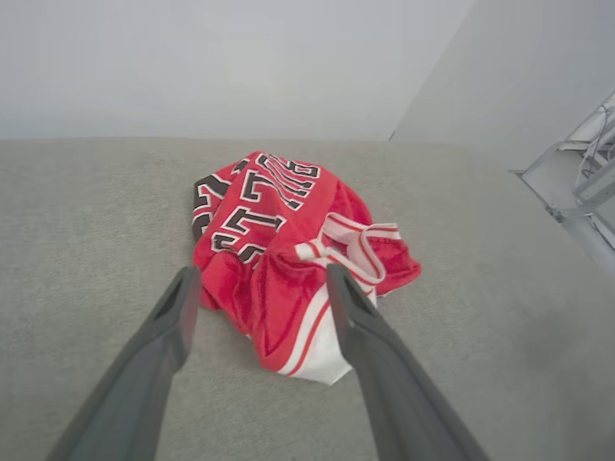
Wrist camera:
Q: Tell me how far it is between the surface at column 76, row 40 and the surface at column 122, row 219. (Unit: millimeters)
A: Best guess: 288mm.
Q: I need to know if the surface at column 122, row 219 is closer than 100mm to the camera.
A: nope
Q: How far is the surface at column 471, row 75 from where the picture was taken in millimeters?
A: Somewhere near 839mm.
Q: Say the depth of the garment @ column 282, row 250. (Unit: millimeters)
A: Depth: 219mm.
Q: depth of the surface at column 75, row 98
(Unit: millimeters)
A: The surface at column 75, row 98 sits about 423mm away.
